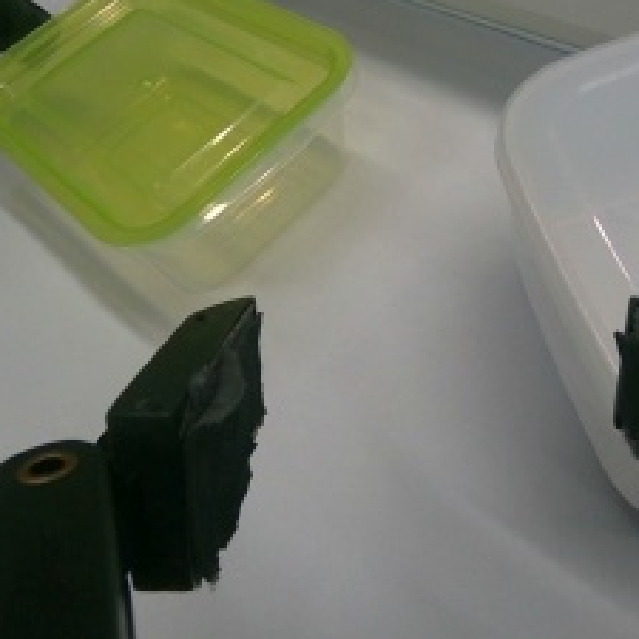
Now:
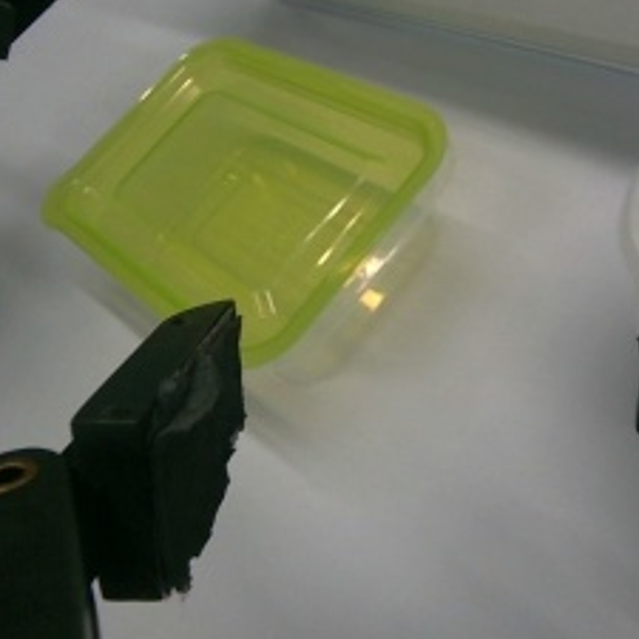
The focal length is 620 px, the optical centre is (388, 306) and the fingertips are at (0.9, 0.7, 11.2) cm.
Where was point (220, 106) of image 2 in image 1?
[147, 23]
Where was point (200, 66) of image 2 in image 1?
out of view
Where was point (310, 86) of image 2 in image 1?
[236, 11]
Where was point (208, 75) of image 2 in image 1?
out of view
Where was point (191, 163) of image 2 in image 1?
[112, 73]
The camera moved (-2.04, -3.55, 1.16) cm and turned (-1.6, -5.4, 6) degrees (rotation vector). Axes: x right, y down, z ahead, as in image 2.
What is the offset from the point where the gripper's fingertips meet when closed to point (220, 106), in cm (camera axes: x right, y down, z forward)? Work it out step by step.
Same point in image 1: (147, 23)
Lens distortion: small
With the camera's turn undone = (147, 23) rotated by (1.6, 5.4, -6) degrees = (181, 35)
Shift in y = 35 - 106 = -71 px
Pixels from centre = 35 - 306 = -271 px
Depth = (focal length × move down - pixels from centre × move ahead) / shift = (620 × (-3.55) - (-271) × 1.16) / (-71) = (-2201 - (-314.36)) / (-71) = -1886.64 / (-71) = 26.6 cm
Right of the camera = (x - centre x) × depth / focal length = (220 - 388) × 26.6 / 620 = -7.2 cm
Down from the camera = (y - centre y) × depth / focal length = (106 - 306) × 26.6 / 620 = -8.6 cm
From the fingertips = (right, down, depth) - fingertips = (-7.2, -8.6, 26.6) - (0.9, 0.7, 11.2) = (-8.1, -9.3, 15.4) cm
Is that point where the fingertips would close? no
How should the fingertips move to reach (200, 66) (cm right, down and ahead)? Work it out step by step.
Same point in image 1: out of view, so can't triangulate
Depth by eye ≈ 26.8 cm
Right of the camera = (x - centre x) × depth / focal length = (200 - 388) × 26.8 / 620 = -8.1 cm
Down from the camera = (y - centre y) × depth / focal length = (66 - 306) × 26.8 / 620 = -10.4 cm
From the fingertips = (right, down, depth) - fingertips = (-8.1, -10.4, 26.8) - (0.9, 0.7, 11.2) = (-9.0, -11.1, 15.6) cm
Is that point where the fingertips would close? no
